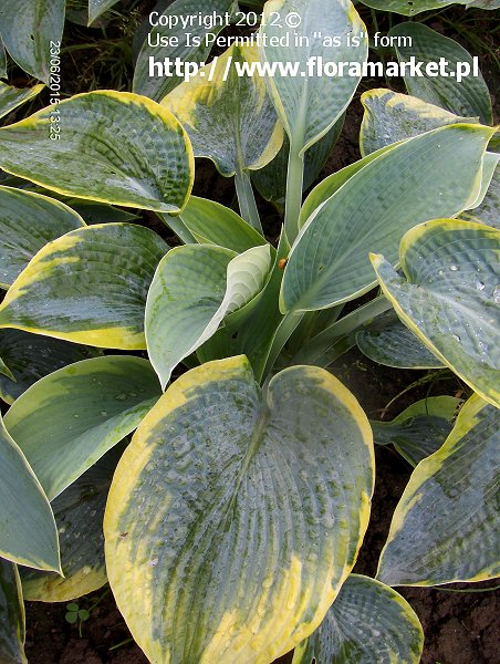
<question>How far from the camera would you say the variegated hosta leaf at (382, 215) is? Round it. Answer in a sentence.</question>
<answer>The depth of the variegated hosta leaf at (382, 215) is 76 cm.</answer>
